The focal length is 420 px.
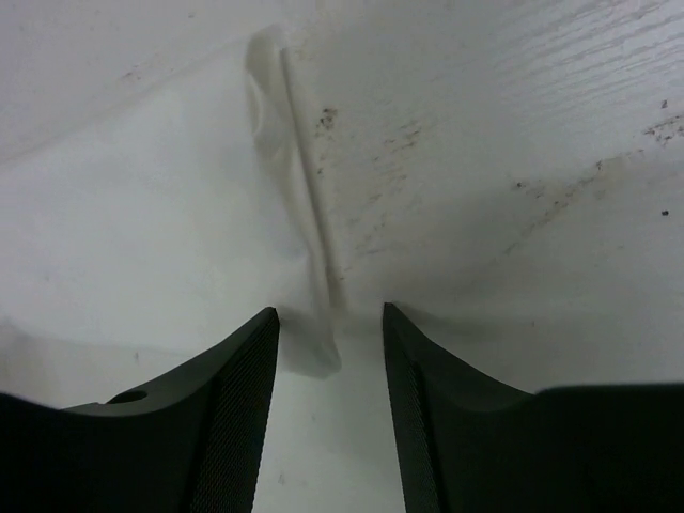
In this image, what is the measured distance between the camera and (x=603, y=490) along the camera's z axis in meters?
0.03

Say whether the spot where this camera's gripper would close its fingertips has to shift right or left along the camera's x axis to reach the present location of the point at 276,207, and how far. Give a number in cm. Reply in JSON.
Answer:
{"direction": "left", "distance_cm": 2.2}

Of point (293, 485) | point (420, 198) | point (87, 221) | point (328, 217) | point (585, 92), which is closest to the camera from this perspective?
point (585, 92)

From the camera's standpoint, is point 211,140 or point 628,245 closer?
point 628,245

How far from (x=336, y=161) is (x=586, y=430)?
5.01 inches

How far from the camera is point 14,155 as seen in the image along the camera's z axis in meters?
0.28

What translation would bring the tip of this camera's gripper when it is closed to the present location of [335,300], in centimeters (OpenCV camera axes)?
(0.2, -0.4, 1.4)

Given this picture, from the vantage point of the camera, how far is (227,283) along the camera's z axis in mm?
195

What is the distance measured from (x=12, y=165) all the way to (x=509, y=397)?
35.1 cm

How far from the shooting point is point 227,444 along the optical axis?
8.9 centimetres

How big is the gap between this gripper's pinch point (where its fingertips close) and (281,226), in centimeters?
4.3

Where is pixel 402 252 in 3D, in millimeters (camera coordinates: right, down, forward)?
(20, -3, 143)

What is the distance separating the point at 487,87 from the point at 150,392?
0.11 m

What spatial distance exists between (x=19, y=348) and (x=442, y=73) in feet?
1.40

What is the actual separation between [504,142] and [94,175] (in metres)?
0.22

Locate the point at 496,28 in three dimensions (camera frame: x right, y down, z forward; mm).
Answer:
(41, -62, 111)

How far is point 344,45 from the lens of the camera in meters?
0.14

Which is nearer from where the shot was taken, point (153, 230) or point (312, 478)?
point (312, 478)

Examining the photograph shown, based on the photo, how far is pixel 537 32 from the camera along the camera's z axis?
107mm

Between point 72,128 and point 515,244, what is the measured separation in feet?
0.80

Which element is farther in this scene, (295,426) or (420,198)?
(295,426)

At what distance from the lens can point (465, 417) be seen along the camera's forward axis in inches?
2.05

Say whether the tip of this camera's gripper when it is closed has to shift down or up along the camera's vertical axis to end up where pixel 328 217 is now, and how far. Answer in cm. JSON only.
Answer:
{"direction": "up", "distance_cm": 3.5}

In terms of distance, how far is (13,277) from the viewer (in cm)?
33.8

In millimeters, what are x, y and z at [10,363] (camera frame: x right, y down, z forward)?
(-319, 99, 397)

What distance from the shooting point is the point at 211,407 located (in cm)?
7.9

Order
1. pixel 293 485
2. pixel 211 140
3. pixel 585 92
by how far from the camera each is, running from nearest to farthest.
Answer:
pixel 585 92 → pixel 211 140 → pixel 293 485
